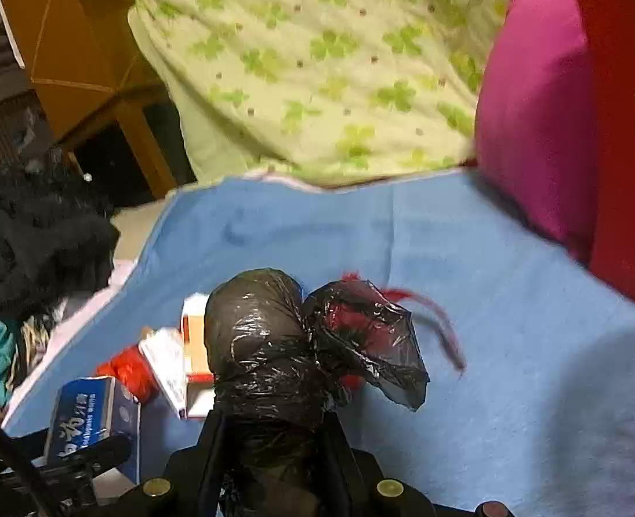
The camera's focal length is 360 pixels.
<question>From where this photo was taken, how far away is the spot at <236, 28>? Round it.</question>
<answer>Around 34 in.</answer>
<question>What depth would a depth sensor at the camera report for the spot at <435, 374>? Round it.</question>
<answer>Around 10 in.</answer>
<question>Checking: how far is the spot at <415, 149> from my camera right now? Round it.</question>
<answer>Around 30 in.</answer>
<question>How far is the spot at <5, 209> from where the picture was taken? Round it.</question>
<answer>Around 22 in.</answer>
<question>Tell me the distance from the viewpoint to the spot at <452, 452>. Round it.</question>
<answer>Around 7 in.</answer>
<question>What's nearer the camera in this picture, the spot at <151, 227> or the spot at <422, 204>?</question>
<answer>The spot at <422, 204>.</answer>
